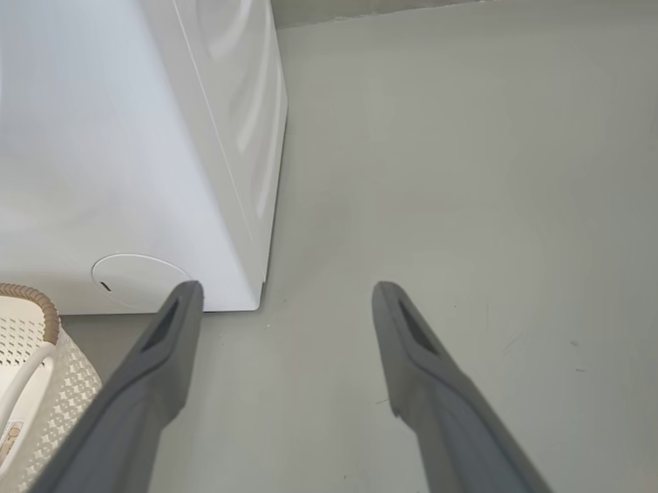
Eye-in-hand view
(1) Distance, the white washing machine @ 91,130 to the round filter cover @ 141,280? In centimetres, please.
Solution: Approximately 18.3 centimetres.
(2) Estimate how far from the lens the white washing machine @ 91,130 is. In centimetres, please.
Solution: Approximately 25.8 centimetres.
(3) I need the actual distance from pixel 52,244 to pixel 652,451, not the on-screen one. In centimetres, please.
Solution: Approximately 52.2 centimetres.
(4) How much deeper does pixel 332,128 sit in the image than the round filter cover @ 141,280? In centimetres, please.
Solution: Approximately 25.9 centimetres.
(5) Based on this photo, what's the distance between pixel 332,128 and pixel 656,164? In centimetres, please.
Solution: Approximately 41.1 centimetres.
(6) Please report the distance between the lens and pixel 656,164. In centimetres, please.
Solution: Approximately 55.4 centimetres.
